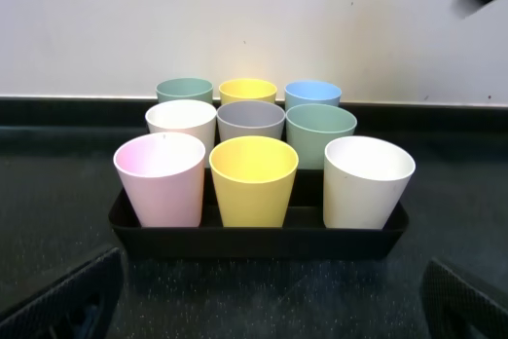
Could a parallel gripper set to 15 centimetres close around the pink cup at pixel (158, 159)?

yes

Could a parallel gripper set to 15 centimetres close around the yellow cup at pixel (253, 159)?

yes

